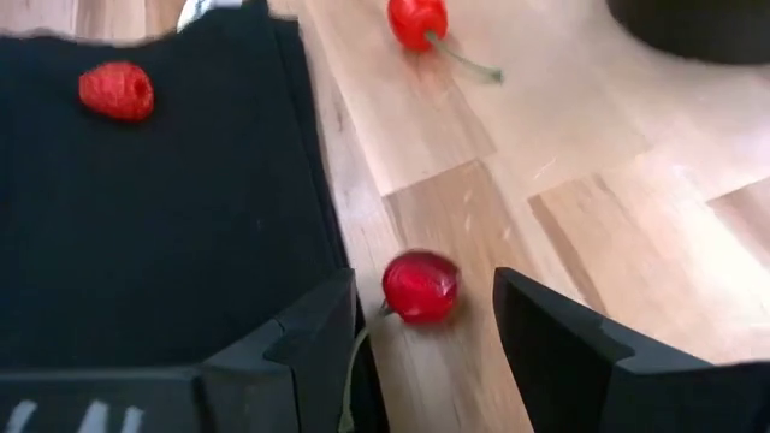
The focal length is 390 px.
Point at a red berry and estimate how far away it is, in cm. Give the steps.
Position in the image: (116, 85)
Opposite edges: (116, 61), (116, 118)
Span in the image = 118 − 61 = 57 px
Physical span ≈ 2.5 cm
Distance from the camera = focal length × physical span ÷ span in the image = 390 × 2.5 ÷ 57 = 17.1 cm
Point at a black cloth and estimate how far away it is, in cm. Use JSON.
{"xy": [170, 232], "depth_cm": 13.3}
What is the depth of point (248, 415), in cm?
4.5
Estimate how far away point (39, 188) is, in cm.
14.9
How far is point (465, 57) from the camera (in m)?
0.162
